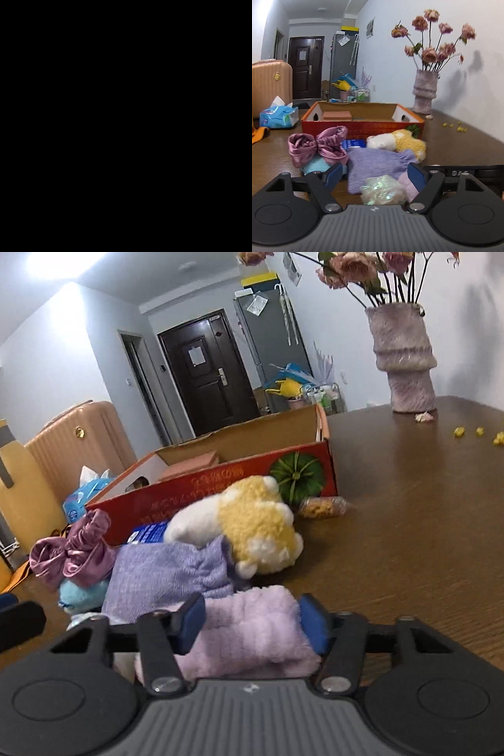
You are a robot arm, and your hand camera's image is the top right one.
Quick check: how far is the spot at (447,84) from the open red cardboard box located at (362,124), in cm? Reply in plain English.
Straight-line distance, the spot at (447,84) to the open red cardboard box located at (362,124): 73.2 cm.
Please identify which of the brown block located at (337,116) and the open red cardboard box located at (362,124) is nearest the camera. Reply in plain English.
Checking the brown block located at (337,116) against the open red cardboard box located at (362,124), the one with less depth is the open red cardboard box.
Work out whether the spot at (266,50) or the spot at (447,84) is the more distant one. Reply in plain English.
Of the spot at (266,50) and the spot at (447,84), the more remote from the camera is the spot at (266,50).
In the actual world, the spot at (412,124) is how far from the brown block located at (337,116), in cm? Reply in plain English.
The distance of the spot at (412,124) from the brown block located at (337,116) is about 26.1 cm.
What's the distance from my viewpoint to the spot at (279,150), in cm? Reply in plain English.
The spot at (279,150) sits 29.9 cm from the camera.
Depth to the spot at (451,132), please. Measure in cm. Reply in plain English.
The camera's distance to the spot at (451,132) comes out to 54.0 cm.
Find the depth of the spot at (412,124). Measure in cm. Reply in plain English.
The camera sees the spot at (412,124) at a depth of 38.1 cm.
